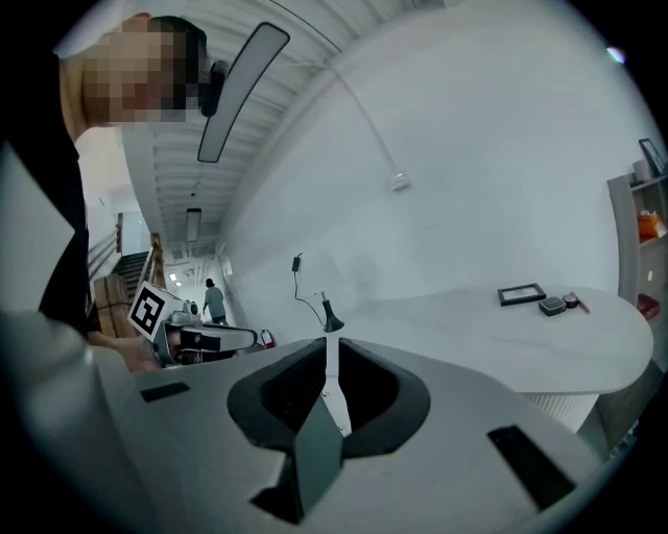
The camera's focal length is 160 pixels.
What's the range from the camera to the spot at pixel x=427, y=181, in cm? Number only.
62.5
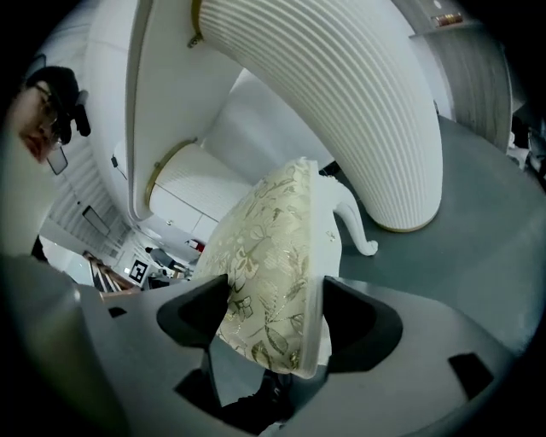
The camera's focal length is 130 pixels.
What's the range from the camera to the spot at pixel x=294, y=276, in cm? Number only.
7.3
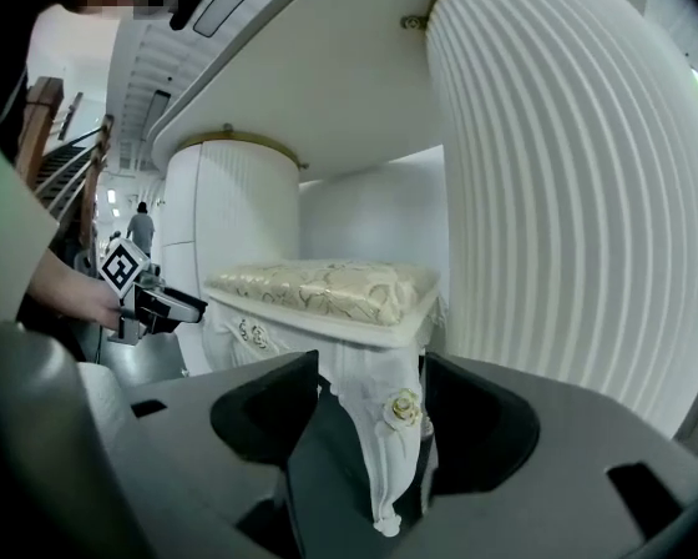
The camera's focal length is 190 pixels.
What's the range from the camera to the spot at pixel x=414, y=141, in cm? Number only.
40.2
